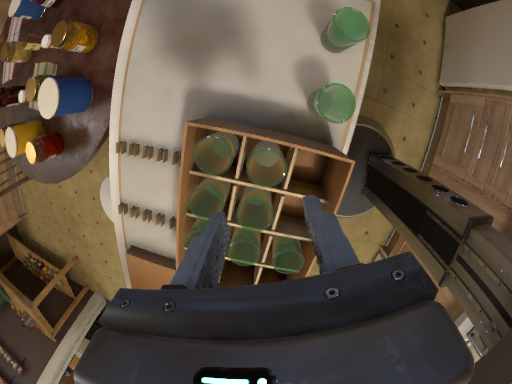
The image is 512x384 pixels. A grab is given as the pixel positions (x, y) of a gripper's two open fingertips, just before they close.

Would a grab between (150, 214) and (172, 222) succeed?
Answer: No

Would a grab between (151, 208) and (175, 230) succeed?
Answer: No

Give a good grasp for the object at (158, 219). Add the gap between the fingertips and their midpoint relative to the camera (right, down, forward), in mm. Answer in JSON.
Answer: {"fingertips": [[158, 229], [164, 206]], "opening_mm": 59, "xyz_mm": [-187, 52, 395]}

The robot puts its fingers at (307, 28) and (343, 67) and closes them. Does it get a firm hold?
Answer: No

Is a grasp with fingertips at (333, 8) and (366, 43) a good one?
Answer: Yes

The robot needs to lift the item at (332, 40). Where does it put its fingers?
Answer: [[324, 13], [362, 49]]

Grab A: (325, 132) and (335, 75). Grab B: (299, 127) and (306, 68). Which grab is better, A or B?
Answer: A

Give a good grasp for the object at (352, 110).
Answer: [[327, 77], [330, 129]]

